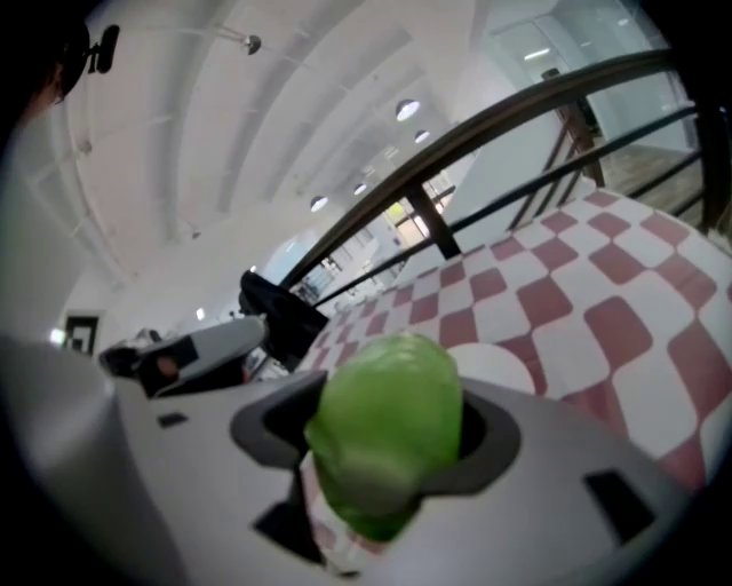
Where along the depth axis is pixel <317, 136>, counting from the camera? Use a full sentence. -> Relative to the camera, pixel <317, 136> sits at a depth of 132.9 inches.
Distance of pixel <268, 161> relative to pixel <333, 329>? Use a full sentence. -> Measured in 3D, the distance from pixel <333, 329> to pixel <268, 161> is 179.3 inches.
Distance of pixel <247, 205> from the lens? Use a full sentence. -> From the viewpoint of this photo, pixel <247, 205> is 150.5 inches away.
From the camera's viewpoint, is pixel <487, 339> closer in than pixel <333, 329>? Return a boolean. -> true
